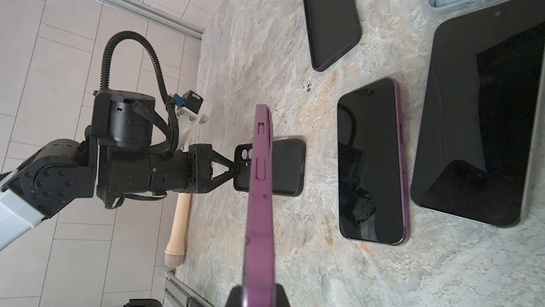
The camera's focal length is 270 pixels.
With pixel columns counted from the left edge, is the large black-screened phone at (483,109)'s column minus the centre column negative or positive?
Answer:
positive
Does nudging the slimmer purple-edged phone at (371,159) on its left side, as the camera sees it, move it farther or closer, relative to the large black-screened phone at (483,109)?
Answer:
closer
